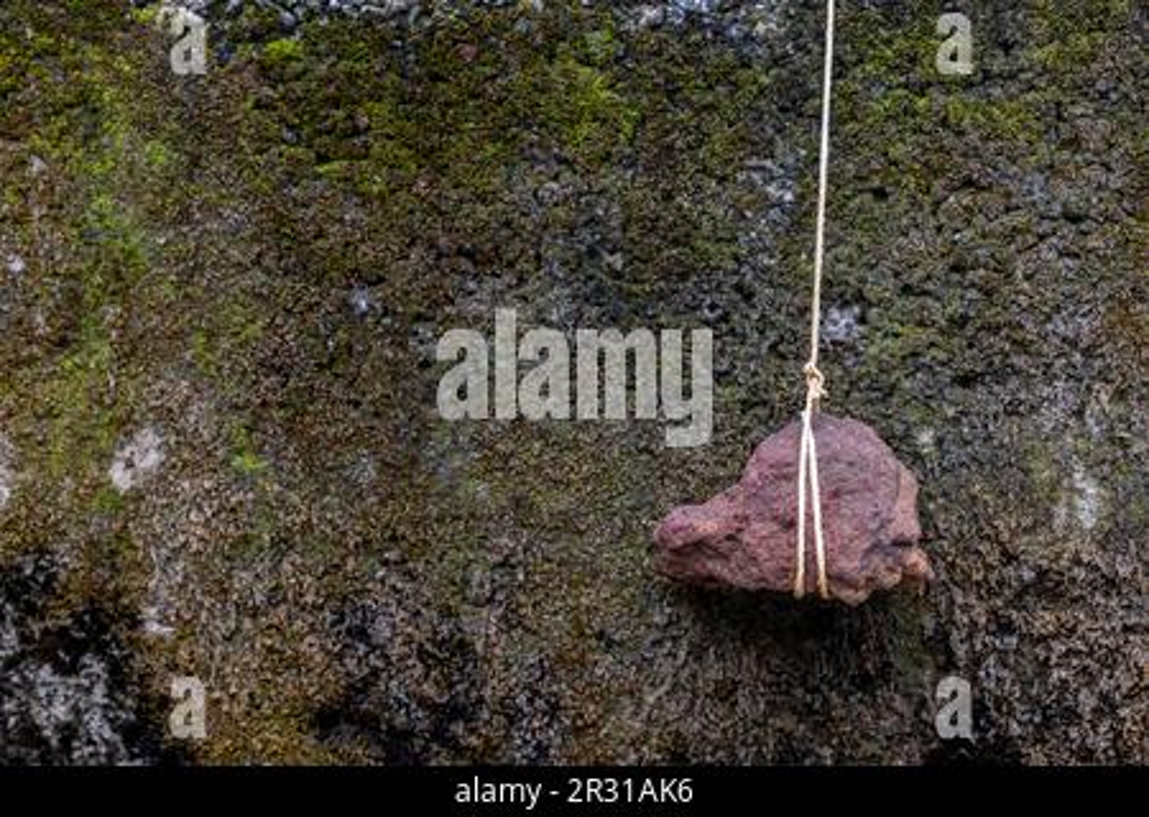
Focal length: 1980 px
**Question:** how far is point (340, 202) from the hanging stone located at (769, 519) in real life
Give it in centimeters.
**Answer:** That's roughly 31.2 cm.

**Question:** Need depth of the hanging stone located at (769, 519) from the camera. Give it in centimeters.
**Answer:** I'd say 106.0 cm.

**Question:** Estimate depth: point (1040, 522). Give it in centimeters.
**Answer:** Roughly 112.6 cm.

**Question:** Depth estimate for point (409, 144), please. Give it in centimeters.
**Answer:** Somewhere near 115.2 cm.

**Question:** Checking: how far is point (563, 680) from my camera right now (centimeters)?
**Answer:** 112.3 cm.

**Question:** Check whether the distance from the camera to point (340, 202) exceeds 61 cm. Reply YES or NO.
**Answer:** YES

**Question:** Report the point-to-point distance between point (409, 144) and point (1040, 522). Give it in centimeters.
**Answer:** I'd say 42.2 cm.

